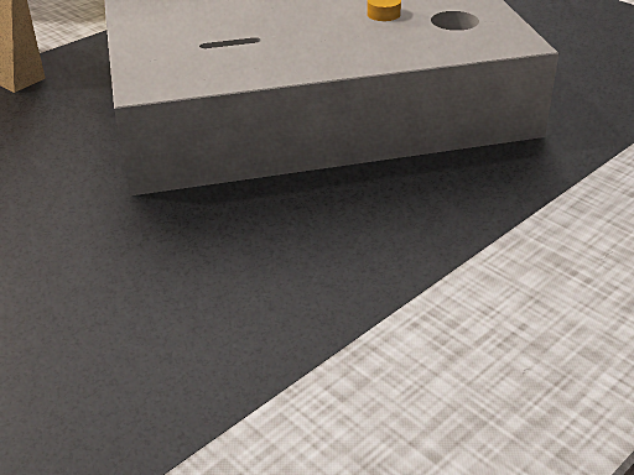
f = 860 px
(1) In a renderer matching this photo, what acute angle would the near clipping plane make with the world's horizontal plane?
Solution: 53 degrees
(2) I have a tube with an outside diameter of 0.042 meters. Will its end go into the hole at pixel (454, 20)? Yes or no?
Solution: no
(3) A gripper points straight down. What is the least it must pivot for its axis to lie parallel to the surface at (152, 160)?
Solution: 0 degrees
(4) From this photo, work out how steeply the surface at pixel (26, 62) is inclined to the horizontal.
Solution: 90 degrees
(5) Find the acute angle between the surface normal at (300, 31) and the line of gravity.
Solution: 0 degrees
